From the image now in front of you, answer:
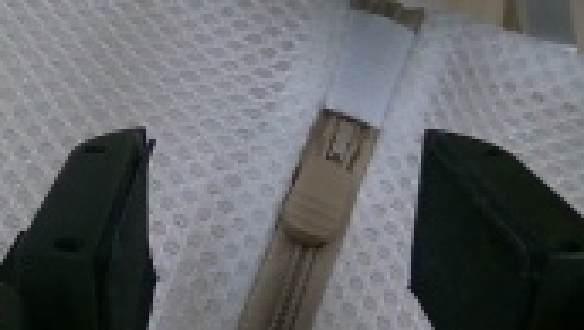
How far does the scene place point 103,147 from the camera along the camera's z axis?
3.63 inches

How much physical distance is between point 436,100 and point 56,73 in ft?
0.256

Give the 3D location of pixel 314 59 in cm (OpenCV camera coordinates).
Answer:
(0.4, -2.2, 15.6)

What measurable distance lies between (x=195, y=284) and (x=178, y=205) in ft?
0.051

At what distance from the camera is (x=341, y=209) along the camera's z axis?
0.143 meters

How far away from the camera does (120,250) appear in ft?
0.253

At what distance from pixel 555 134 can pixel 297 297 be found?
6.5 cm

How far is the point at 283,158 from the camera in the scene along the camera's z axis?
0.146m

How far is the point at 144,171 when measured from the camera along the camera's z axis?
0.308ft

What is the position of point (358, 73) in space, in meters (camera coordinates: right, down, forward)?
(0.013, -0.019, 0.156)

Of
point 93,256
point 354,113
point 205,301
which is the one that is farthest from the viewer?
point 354,113

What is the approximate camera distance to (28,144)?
0.139m

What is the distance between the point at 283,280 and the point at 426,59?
0.058 metres

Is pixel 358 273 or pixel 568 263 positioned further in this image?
pixel 358 273

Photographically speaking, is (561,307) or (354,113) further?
(354,113)

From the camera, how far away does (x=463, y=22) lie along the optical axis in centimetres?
16.4

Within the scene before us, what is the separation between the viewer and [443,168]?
92mm

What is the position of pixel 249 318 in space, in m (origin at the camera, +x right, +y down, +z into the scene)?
(-0.008, 0.028, 0.132)

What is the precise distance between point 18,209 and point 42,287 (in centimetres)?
6.9

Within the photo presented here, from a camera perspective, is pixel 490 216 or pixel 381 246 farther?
pixel 381 246

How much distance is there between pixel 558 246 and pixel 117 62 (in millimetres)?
102

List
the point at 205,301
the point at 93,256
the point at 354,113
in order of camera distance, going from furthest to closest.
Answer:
the point at 354,113
the point at 205,301
the point at 93,256

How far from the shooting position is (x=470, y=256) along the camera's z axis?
0.085m
